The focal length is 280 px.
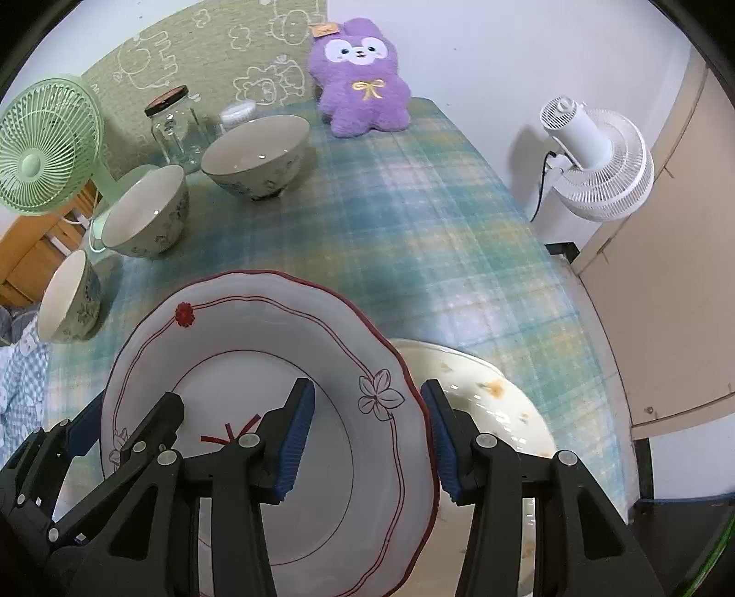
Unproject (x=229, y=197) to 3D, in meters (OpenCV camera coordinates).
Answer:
(-0.173, -0.150, 0.310)

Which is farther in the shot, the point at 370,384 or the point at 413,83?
the point at 413,83

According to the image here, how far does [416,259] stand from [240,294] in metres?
0.174

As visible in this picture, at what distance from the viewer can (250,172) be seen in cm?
22.5

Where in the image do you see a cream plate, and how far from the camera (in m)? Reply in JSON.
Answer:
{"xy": [486, 399], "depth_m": 0.151}

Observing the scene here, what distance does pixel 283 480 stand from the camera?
0.218 feet

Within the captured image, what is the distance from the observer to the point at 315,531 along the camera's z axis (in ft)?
0.325

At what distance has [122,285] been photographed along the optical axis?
26.4 centimetres

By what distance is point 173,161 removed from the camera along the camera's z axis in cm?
31.8

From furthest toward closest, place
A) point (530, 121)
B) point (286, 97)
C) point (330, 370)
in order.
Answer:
point (530, 121) > point (286, 97) > point (330, 370)

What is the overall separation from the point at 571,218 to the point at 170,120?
128.3 cm

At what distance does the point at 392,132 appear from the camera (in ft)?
1.171

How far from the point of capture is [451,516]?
142 millimetres

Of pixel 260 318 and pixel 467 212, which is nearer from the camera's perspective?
pixel 260 318

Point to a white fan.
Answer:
(592, 160)

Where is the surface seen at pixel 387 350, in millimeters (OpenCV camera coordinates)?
(8, 13, 104)

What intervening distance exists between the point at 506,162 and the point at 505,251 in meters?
0.548

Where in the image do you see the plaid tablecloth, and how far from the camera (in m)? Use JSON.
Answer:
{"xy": [413, 220], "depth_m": 0.277}

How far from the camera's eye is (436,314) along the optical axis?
0.232m

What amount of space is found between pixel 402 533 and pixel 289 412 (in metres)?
0.060
